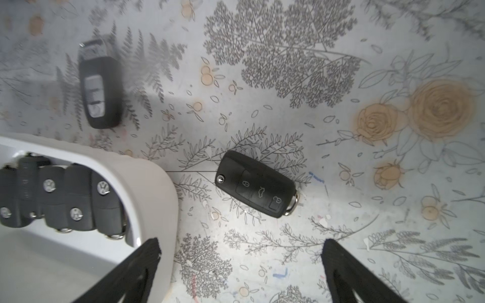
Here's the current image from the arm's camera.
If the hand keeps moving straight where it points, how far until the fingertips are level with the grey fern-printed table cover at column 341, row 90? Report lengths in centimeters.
Around 7.8 cm to go.

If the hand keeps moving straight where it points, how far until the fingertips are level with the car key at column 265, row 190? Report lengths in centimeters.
Around 4.5 cm to go.

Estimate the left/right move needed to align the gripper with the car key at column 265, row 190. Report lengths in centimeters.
About 1.9 cm to the right, I think.

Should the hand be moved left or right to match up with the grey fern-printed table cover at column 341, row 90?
My answer: right.

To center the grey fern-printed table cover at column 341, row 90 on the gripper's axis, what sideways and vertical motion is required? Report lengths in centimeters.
Shift 7.8 cm to the right and 6.9 cm up.

